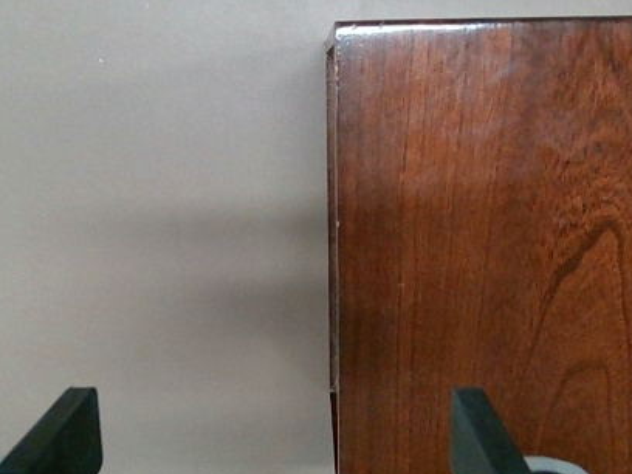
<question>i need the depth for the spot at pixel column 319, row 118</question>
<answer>54.2 cm</answer>
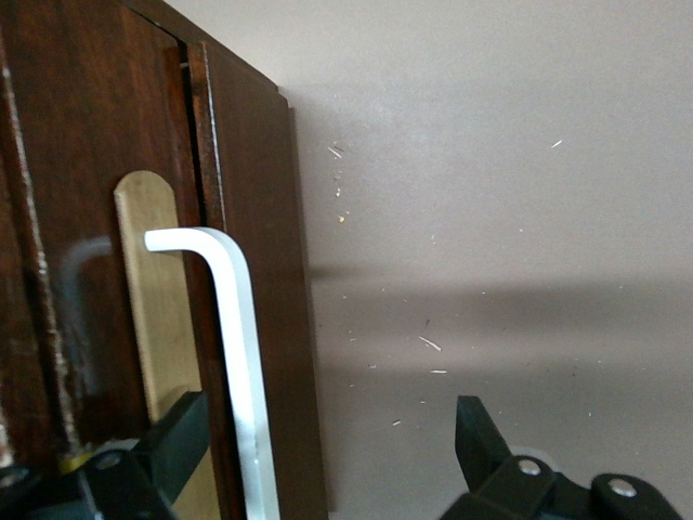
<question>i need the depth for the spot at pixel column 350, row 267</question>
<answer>29.1 cm</answer>
